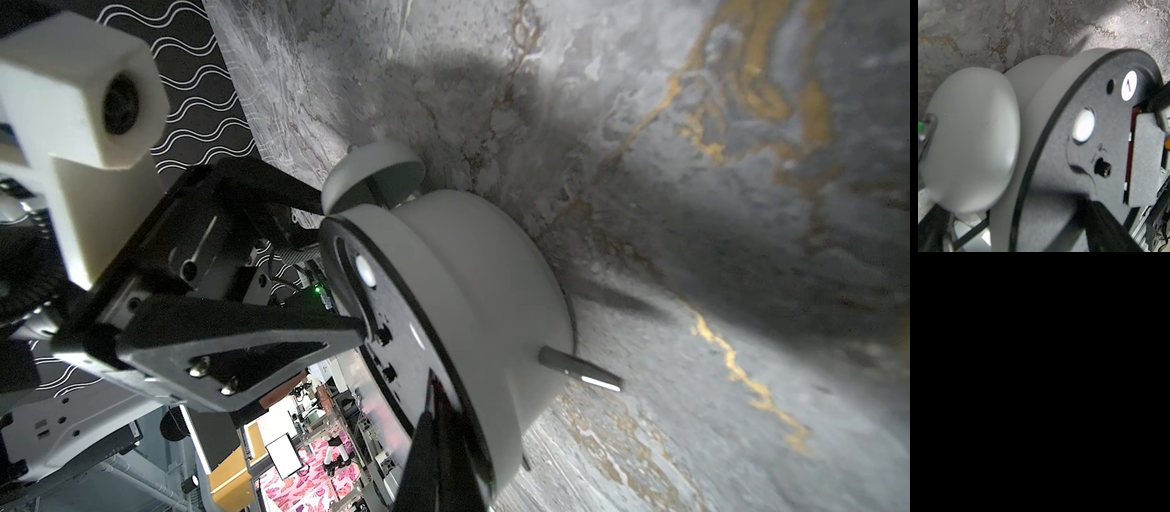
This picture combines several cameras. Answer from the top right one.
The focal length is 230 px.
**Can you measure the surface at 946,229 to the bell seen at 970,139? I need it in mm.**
49 millimetres

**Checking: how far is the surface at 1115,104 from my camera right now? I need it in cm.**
9.7 centimetres

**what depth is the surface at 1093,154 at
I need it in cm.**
9.4 centimetres

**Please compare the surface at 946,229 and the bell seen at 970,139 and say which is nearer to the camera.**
the bell seen at 970,139

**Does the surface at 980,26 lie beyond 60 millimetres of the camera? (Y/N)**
Y

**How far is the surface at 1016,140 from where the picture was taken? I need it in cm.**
7.1 centimetres

